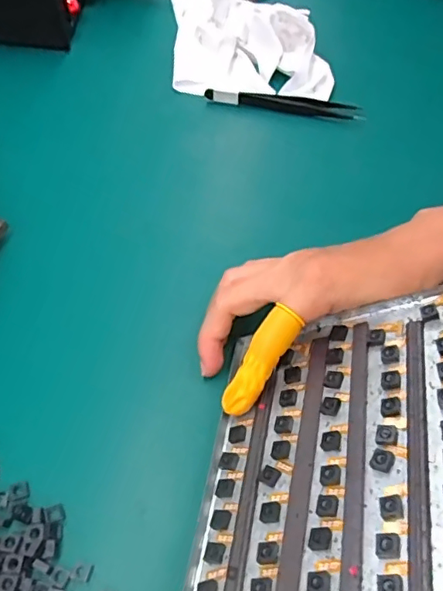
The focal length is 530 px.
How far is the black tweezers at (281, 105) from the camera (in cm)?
41.9
